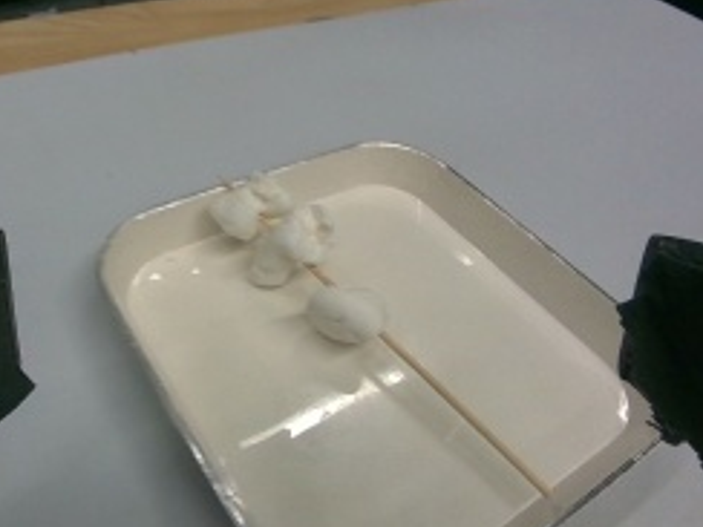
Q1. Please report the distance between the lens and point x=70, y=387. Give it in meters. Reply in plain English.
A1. Depth: 0.183 m.

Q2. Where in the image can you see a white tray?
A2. x=571, y=283

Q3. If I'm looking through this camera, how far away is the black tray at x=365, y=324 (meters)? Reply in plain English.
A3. I can't spot any black tray.

